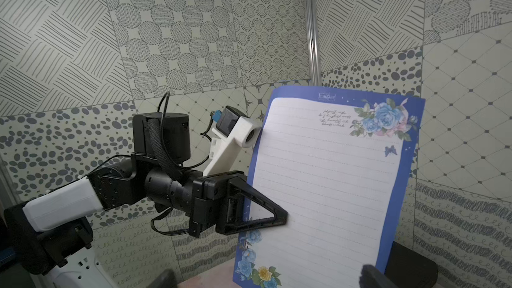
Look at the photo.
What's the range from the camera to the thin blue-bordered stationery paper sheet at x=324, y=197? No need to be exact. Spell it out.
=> twenty-three centimetres
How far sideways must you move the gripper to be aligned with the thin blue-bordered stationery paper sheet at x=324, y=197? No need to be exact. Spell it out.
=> six centimetres right
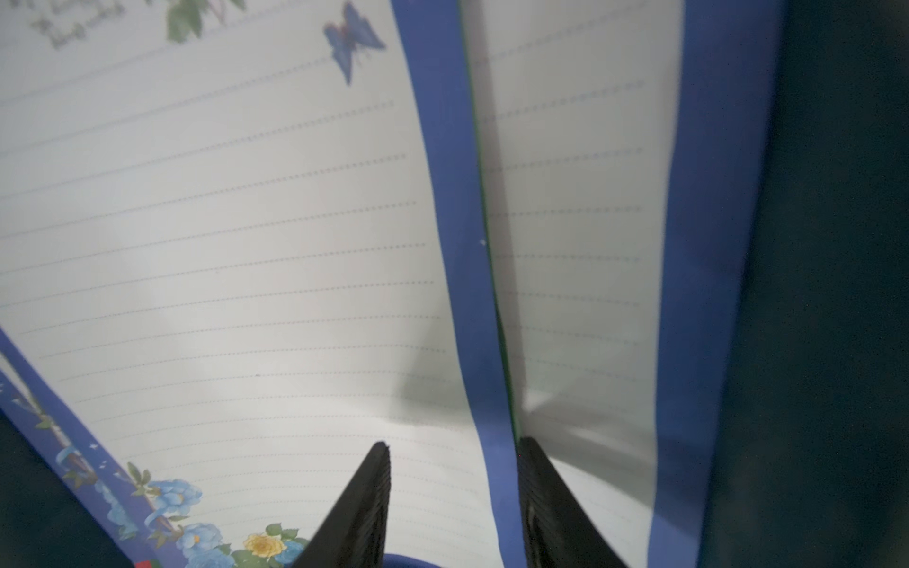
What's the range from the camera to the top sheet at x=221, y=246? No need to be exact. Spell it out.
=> nine centimetres
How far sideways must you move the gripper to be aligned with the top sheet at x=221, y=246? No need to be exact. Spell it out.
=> six centimetres left
